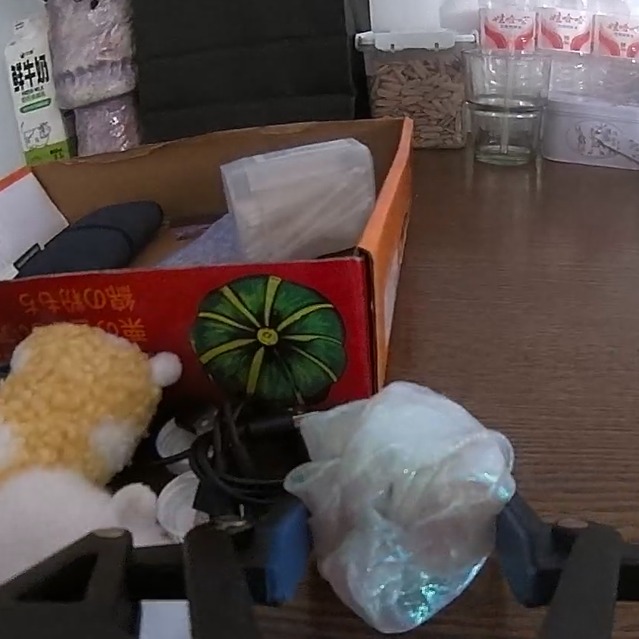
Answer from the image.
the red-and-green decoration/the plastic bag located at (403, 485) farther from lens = The red-and-green decoration
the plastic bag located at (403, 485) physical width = 1.9 inches
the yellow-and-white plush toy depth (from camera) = 5.2 inches
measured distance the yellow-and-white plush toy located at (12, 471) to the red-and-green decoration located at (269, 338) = 4.0 inches
